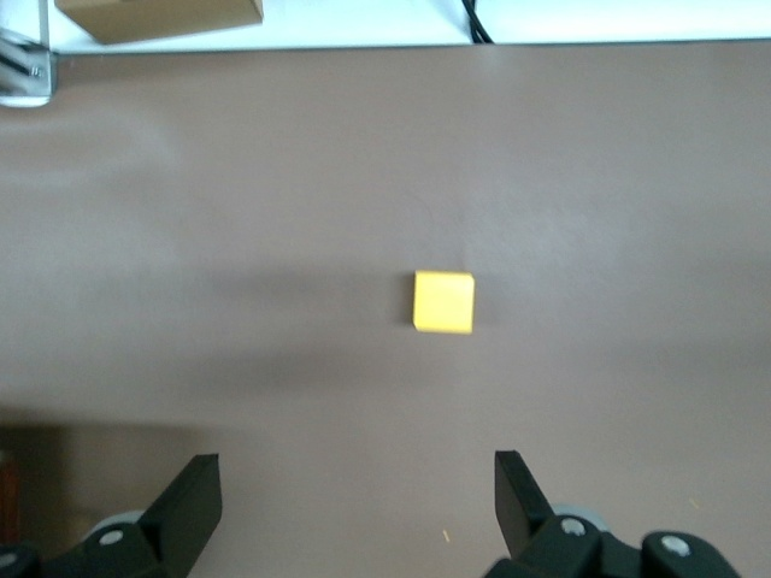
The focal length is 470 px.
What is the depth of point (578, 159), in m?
0.441
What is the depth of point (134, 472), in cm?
47.4
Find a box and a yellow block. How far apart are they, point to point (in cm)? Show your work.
Box: pixel (111, 21), depth ≈ 42.0 cm
Yellow block: pixel (442, 310), depth ≈ 40.3 cm
Offset across the image ≈ 39.7 cm
Depth offset = 42.0 - 40.3 = 1.7 cm
Total distance = √(offset across the image² + depth offset²) = √(39.7² + 1.7²) = 39.7 cm
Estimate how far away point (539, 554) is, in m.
0.094
